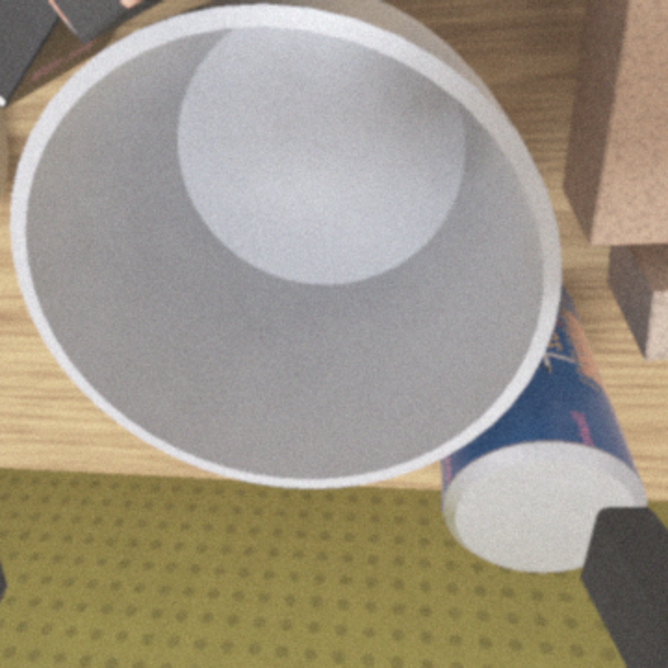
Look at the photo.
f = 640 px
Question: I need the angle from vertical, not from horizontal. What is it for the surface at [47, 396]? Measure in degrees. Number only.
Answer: 90

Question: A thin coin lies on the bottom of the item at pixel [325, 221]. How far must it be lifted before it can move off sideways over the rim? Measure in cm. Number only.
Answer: 11.3

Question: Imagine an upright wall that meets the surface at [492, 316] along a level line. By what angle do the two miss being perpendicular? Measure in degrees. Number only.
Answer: 85

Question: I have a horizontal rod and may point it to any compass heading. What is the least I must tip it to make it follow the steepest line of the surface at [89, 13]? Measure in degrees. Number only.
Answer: 0

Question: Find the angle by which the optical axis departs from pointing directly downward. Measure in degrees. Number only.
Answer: 36

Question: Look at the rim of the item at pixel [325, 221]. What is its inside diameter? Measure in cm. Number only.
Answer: 14.8

